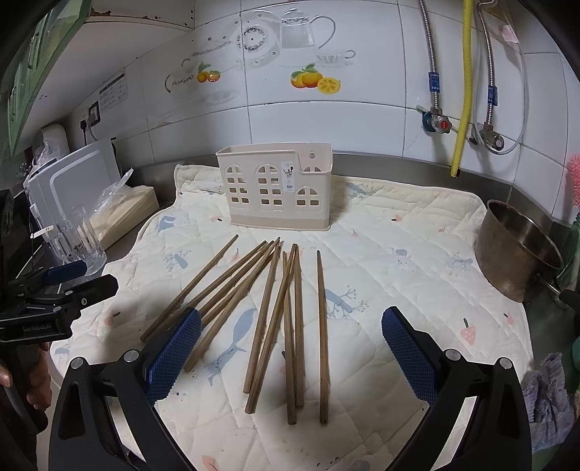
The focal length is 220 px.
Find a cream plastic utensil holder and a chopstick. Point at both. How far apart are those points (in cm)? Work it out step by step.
Cream plastic utensil holder: at (276, 185), depth ≈ 35.1 cm
Chopstick: at (216, 259), depth ≈ 33.7 cm
Offset in the image plane ≈ 15.1 cm
Depth offset = 35.1 - 33.7 = 1.4 cm
Straight-line distance = √(offset in the image plane² + depth offset²) = √(15.1² + 1.4²) = 15.2 cm
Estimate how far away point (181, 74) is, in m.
0.378
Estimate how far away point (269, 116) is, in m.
0.418
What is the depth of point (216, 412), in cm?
15.3
